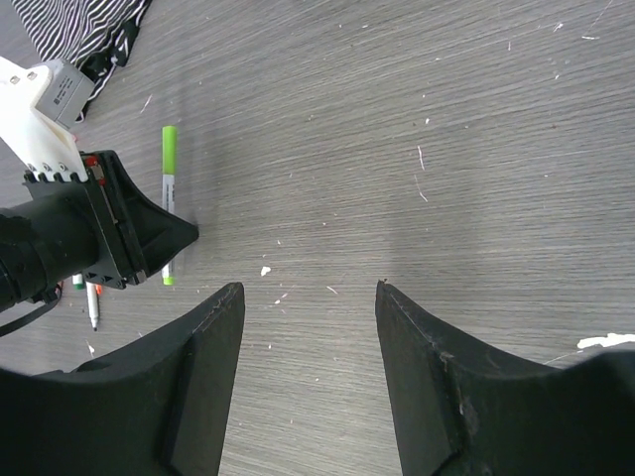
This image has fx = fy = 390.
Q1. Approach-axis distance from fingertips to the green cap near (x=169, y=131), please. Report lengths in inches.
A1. 8.3 inches

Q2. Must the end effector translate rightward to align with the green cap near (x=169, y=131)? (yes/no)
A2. no

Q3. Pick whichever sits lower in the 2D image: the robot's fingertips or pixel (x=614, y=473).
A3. pixel (x=614, y=473)

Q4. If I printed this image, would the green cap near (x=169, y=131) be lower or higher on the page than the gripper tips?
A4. higher

